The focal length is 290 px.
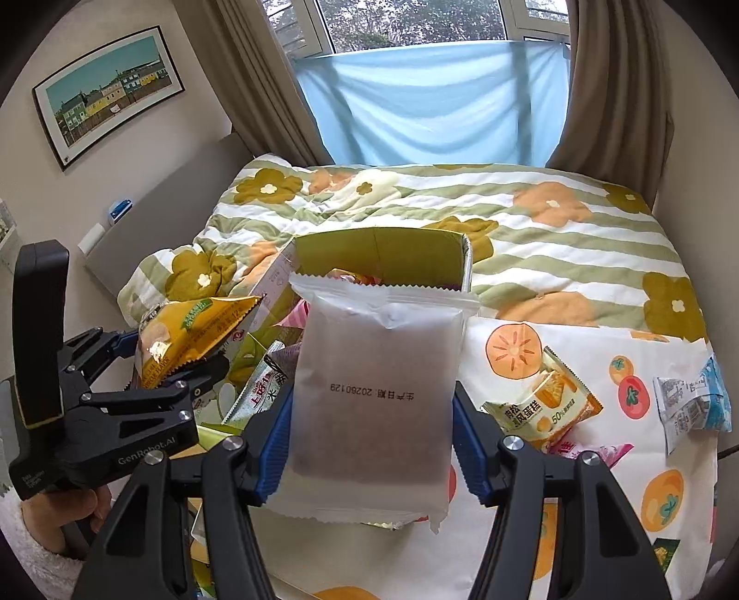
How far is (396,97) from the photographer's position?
1.012m

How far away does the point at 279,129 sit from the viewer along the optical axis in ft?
3.674

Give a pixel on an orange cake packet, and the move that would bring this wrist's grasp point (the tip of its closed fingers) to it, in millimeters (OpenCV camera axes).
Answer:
(545, 406), offset (160, 46, 83)

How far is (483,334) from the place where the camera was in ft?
1.099

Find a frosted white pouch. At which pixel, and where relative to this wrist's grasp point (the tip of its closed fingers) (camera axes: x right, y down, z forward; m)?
(374, 387), offset (0.001, -0.012, -0.036)

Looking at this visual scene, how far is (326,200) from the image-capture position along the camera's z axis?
1.000 metres

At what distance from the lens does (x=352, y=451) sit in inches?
3.50

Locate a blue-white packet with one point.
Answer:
(697, 406)

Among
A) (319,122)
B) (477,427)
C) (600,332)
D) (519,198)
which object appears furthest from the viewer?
(319,122)

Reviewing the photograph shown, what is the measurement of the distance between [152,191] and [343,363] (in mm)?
1238

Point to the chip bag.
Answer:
[184,333]

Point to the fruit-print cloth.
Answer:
[627, 482]

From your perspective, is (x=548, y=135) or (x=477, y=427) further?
(x=548, y=135)

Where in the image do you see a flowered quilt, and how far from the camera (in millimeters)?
(530, 230), 667 millimeters

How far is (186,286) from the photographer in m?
0.746

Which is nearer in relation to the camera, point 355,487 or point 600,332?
point 355,487

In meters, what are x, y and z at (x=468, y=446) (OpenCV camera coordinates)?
(0.031, 0.041, 0.078)

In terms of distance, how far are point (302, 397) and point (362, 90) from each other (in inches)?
56.26

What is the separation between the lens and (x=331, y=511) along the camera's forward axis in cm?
8.8

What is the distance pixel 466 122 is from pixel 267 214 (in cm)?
96.3

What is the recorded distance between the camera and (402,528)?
21.9 centimetres

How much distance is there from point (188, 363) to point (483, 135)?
137.9 cm

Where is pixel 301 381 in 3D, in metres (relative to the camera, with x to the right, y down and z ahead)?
(-0.024, 0.023, 0.096)
